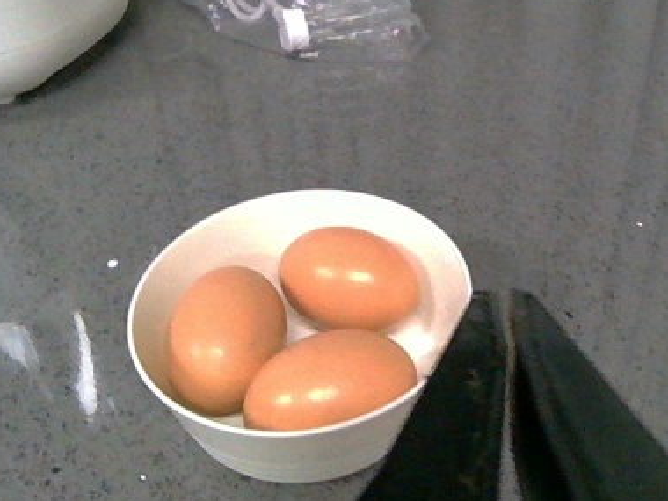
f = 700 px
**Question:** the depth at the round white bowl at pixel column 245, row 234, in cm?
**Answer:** Approximately 28.5 centimeters.

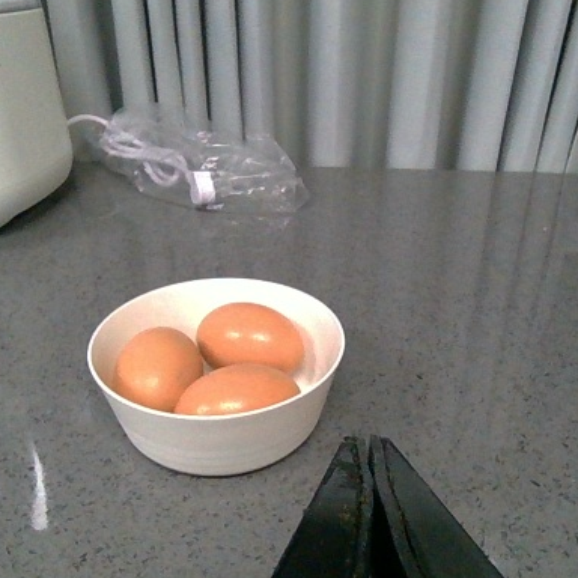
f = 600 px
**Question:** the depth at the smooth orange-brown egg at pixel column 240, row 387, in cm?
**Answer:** Approximately 25.4 centimeters.

